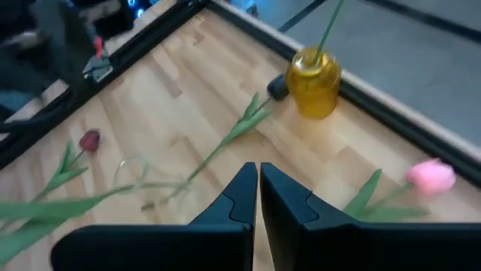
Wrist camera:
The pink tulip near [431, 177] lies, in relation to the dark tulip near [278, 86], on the right side of it in the image.
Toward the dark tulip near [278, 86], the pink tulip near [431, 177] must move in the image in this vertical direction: up.
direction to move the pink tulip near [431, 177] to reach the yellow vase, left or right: left
